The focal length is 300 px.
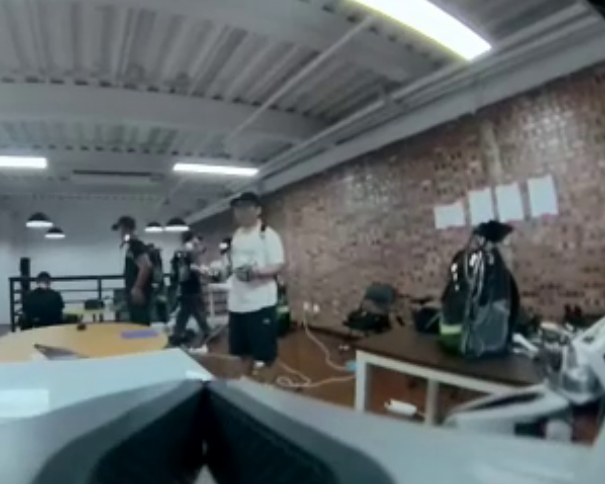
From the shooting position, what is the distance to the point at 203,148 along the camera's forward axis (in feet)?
14.38

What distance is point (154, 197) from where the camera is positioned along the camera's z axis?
473.2cm

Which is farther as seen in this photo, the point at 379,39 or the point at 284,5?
the point at 379,39

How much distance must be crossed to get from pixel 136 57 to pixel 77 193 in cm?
294.1

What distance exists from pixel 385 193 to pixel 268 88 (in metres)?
1.73

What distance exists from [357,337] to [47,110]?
4.28 m

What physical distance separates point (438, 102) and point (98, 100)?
3.32m

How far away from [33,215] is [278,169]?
156.20 inches

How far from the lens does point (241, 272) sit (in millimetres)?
1948

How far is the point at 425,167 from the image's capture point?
315.4 centimetres

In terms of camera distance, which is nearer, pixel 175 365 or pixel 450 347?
pixel 175 365

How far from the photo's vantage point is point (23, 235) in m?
3.54

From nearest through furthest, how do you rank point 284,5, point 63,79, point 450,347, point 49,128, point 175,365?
point 175,365, point 450,347, point 284,5, point 63,79, point 49,128

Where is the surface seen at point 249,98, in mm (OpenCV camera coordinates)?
(-517, -1609, 3193)

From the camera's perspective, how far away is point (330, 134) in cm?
356.9

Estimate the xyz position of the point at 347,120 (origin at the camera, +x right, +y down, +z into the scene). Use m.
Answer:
(0.513, -1.271, 3.226)

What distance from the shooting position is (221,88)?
2859 millimetres

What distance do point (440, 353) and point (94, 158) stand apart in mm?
4646

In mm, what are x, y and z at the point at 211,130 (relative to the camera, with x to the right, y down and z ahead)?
(-929, -1214, 3058)

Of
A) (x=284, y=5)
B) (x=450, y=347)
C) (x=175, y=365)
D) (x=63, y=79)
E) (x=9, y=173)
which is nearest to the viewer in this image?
(x=175, y=365)

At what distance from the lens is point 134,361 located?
0.40m

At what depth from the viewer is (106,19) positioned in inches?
60.82

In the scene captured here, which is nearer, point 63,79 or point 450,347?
point 450,347
